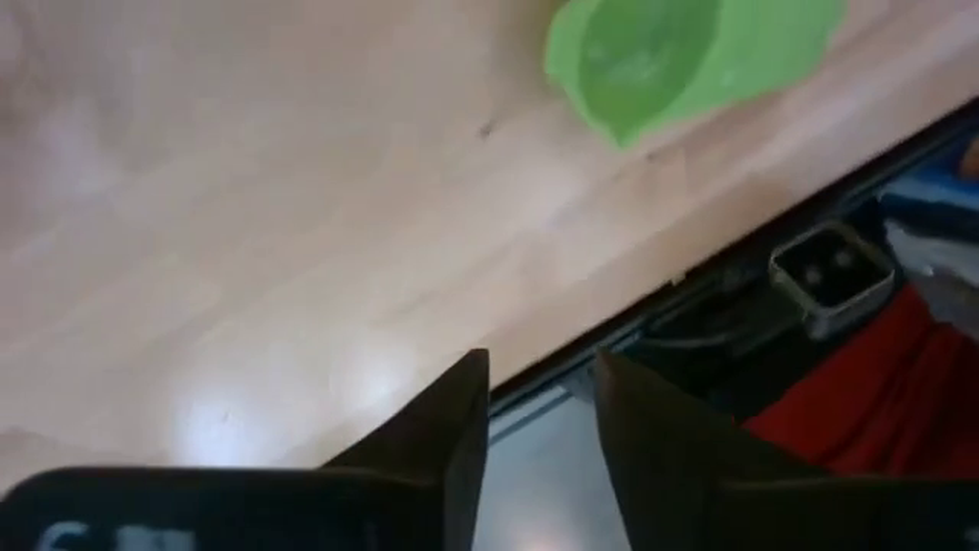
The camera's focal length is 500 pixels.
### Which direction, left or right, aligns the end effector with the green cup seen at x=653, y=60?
right

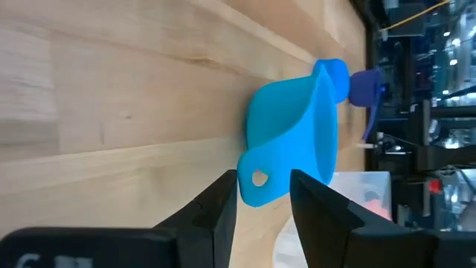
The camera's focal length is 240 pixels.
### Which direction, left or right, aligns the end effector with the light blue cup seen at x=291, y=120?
right

